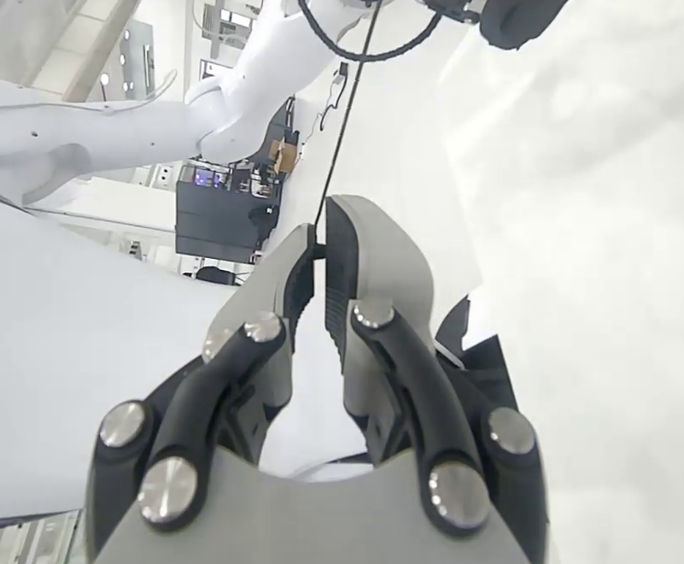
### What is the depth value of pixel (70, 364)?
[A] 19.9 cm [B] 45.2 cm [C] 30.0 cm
C

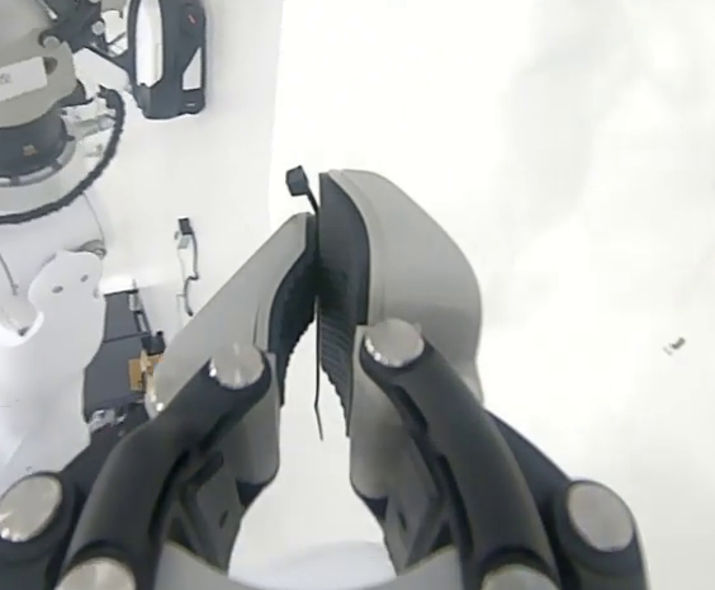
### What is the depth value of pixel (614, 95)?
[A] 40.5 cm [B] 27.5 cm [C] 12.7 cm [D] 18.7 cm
B

